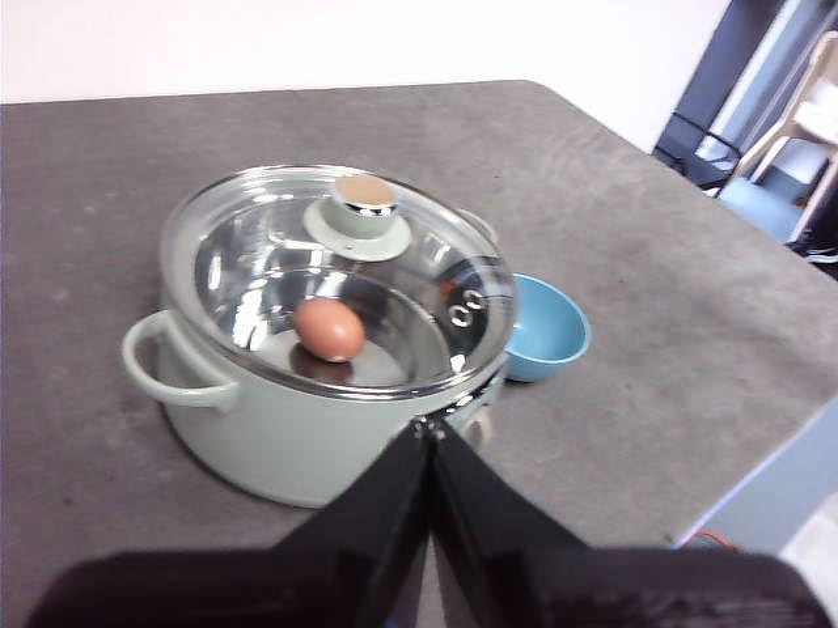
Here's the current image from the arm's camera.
Of the steamer at <287, 418> and the reddish-brown egg at <327, 330>, which is nearer to your fingertips?
A. the steamer
B. the reddish-brown egg
Answer: A
